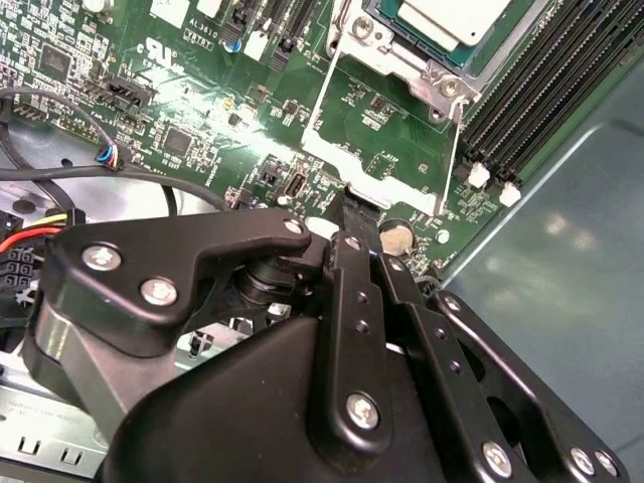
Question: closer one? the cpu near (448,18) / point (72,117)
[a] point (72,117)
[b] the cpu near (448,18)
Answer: b

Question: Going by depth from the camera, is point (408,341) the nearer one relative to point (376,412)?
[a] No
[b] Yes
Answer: a

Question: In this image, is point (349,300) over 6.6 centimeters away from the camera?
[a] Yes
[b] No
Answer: a

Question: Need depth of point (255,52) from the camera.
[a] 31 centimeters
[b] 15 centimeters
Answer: b

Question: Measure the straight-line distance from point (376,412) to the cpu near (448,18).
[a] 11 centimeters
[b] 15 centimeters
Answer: b

